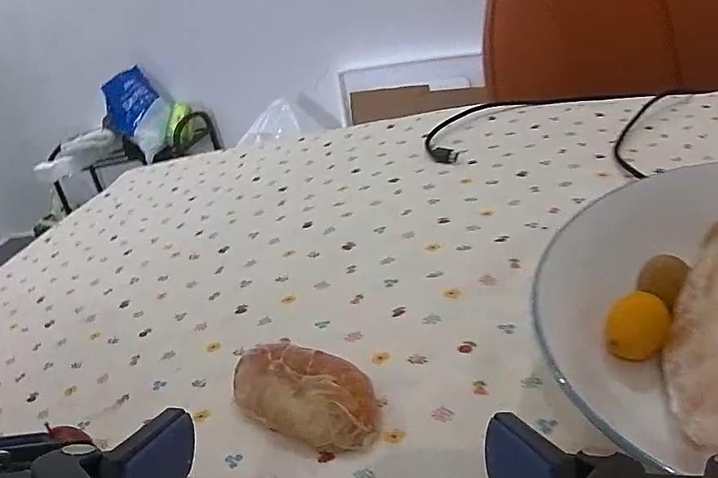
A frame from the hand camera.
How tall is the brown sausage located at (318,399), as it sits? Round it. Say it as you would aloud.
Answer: two centimetres
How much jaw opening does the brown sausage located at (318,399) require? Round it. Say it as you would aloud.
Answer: four centimetres
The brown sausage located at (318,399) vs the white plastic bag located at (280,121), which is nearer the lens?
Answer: the brown sausage
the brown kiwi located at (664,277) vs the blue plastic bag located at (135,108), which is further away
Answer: the blue plastic bag
